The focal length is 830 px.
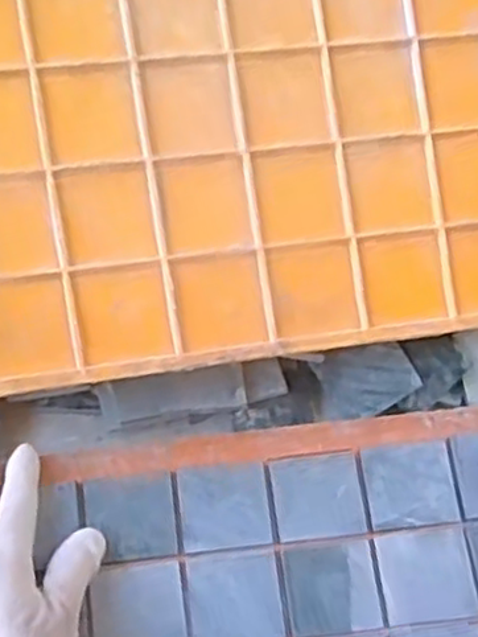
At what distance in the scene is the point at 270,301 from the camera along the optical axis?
18.31 inches

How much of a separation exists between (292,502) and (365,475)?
0.044m

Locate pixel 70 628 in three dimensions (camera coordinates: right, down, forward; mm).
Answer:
(-84, 154, 397)

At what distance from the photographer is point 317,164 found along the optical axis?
0.478 meters

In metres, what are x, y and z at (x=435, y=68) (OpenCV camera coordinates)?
(0.109, -0.134, 0.496)

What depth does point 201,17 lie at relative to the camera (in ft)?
1.583

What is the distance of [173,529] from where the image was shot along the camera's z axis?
0.449m

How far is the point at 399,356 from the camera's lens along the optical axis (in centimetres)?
48.3

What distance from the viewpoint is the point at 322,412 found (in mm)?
489

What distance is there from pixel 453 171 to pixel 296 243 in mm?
100

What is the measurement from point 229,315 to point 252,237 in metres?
0.044

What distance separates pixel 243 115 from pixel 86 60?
8.7 cm

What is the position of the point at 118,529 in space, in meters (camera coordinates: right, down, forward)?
(-0.067, 0.117, 0.451)

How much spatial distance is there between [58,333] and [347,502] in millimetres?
181

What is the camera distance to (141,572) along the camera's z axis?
0.440 m

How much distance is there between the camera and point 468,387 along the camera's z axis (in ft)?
1.601

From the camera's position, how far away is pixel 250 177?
47.4 cm

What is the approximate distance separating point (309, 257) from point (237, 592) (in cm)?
18.7
